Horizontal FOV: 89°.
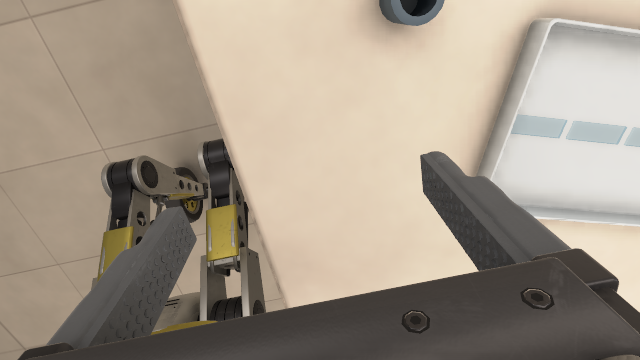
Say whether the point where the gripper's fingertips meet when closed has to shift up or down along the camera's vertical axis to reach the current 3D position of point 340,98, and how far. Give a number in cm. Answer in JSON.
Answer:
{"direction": "up", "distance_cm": 10.8}

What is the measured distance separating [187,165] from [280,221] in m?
0.917

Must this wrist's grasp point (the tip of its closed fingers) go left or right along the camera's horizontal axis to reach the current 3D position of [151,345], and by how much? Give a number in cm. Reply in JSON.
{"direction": "left", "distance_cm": 2.5}

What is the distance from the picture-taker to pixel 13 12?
1008mm

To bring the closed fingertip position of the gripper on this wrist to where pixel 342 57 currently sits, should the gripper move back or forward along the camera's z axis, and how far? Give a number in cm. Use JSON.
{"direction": "forward", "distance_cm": 22.4}

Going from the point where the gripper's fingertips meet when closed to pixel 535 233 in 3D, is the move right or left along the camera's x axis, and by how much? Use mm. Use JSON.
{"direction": "right", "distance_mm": 65}

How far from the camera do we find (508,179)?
45.3 cm

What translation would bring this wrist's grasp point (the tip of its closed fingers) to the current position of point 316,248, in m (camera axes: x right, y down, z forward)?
(0.002, 0.096, 0.342)

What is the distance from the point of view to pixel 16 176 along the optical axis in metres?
1.243

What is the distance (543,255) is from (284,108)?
352 millimetres

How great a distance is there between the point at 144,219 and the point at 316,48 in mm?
641

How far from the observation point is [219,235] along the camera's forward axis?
0.679 m

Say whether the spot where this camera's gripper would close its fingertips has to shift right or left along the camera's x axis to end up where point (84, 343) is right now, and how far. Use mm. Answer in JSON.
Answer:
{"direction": "left", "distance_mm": 55}

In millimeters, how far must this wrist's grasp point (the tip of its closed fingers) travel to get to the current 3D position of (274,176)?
291

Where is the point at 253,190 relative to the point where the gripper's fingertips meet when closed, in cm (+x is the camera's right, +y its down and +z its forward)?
(-8.4, 0.6, 29.4)

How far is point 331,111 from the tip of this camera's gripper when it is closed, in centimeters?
26.9

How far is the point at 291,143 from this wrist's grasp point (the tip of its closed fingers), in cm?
27.4

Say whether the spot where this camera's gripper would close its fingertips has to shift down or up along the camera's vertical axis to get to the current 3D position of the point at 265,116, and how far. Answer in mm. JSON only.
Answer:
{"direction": "up", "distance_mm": 87}

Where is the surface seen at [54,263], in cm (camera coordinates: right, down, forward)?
(-116.9, 36.8, 142.8)

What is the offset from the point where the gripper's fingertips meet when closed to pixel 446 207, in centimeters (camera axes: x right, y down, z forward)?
(5.5, 0.2, -3.1)
